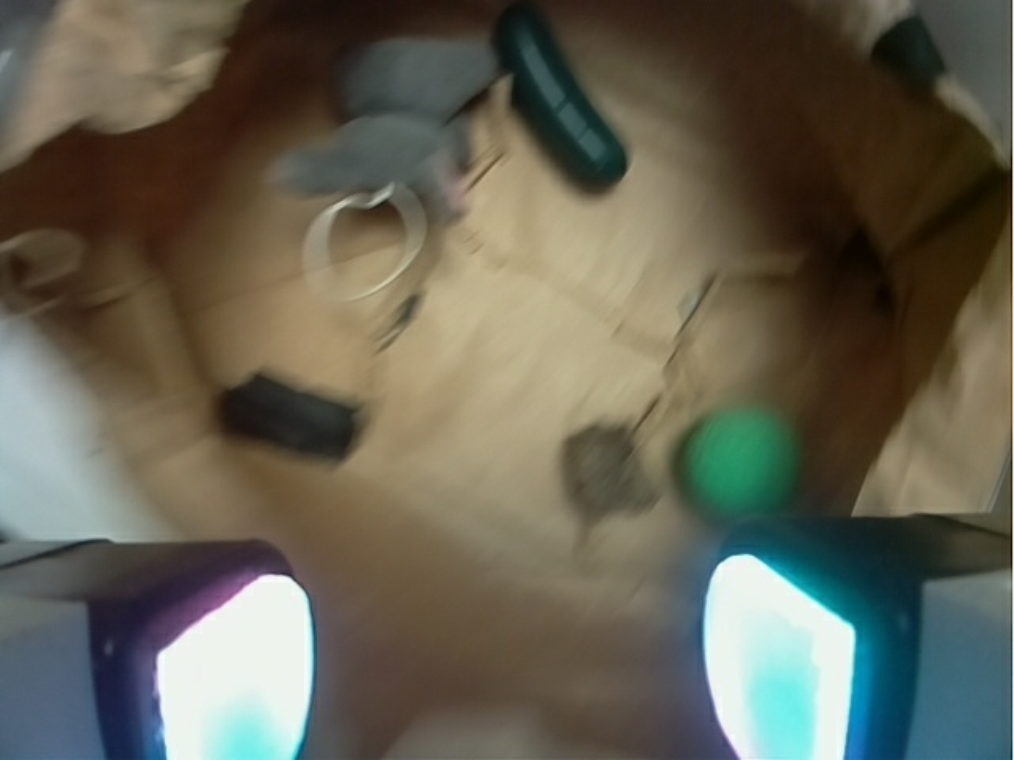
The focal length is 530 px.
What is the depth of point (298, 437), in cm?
20.6
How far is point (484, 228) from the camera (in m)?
0.207
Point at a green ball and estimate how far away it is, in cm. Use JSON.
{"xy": [737, 463], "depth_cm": 18.7}
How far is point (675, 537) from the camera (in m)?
0.216
